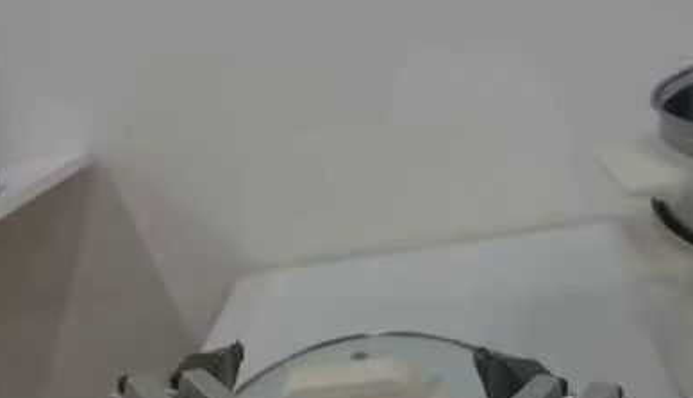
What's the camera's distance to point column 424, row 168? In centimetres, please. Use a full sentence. The image puts point column 424, row 168 at a depth of 73.5 cm.
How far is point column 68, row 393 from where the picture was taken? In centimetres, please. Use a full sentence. Point column 68, row 393 appears at a camera distance of 93.8 cm.
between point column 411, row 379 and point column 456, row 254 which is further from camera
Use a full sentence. Looking at point column 411, row 379 and point column 456, row 254, the one further back is point column 456, row 254.
